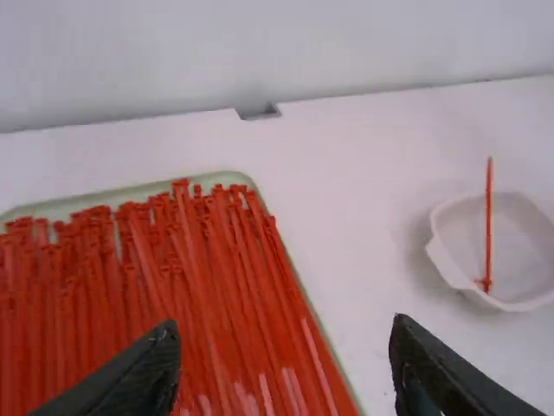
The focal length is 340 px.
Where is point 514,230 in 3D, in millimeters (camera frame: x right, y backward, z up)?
(312, -454, -27)

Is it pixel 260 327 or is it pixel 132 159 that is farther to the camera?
pixel 132 159

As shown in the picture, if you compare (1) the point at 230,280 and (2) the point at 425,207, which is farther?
(2) the point at 425,207

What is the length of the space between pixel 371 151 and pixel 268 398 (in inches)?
14.25

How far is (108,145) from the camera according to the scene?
0.409 m

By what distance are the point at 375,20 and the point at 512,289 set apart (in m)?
0.418

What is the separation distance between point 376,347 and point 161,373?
288 mm

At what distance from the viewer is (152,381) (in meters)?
0.075

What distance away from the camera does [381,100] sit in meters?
0.593

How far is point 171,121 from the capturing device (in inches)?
17.94

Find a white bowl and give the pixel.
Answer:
[519, 299]

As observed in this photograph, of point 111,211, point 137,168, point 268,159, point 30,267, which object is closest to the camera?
point 30,267

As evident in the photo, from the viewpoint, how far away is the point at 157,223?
1.138 ft

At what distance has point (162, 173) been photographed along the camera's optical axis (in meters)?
0.399

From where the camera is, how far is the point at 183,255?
0.329 metres

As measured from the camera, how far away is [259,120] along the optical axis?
1.621 ft

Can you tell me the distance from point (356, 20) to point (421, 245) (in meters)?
0.338

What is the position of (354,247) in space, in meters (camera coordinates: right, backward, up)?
(0.081, -0.390, -0.042)
